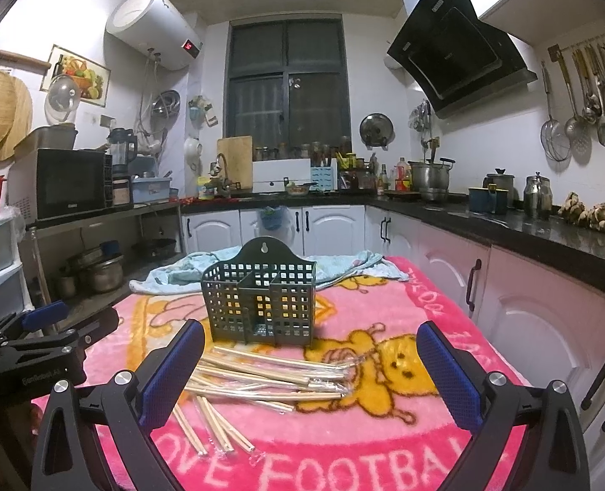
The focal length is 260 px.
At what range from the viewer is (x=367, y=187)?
78.70 inches

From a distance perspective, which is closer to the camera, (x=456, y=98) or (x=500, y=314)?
(x=500, y=314)

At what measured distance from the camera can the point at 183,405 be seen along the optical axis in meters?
0.247

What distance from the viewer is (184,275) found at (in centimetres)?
65.7

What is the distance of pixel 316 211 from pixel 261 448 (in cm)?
151.0

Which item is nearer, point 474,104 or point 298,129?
point 474,104

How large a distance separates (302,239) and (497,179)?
1.202 m

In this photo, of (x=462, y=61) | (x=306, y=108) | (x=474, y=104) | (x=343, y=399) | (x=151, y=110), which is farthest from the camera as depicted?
(x=306, y=108)

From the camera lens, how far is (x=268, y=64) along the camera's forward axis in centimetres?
204.4

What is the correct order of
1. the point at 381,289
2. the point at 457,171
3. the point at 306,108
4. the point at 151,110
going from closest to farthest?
the point at 381,289, the point at 457,171, the point at 151,110, the point at 306,108

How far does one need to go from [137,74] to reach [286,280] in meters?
2.032

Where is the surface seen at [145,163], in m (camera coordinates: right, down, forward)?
(-1.041, -0.548, 1.424)

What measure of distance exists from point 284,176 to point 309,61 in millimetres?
1196

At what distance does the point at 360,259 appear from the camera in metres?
0.763

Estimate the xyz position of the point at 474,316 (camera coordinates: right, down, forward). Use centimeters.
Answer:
(40.4, 16.7, 49.5)

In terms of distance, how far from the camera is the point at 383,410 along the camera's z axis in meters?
0.239

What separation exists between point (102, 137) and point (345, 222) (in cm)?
170.1

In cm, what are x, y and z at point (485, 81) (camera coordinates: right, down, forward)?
(83.9, -77.4, 78.5)

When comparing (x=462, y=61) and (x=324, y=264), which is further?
(x=462, y=61)

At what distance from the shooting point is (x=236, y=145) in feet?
6.762

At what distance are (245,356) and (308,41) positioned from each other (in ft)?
8.942

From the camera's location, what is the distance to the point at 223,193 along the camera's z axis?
2011mm

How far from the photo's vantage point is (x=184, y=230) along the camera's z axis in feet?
5.496
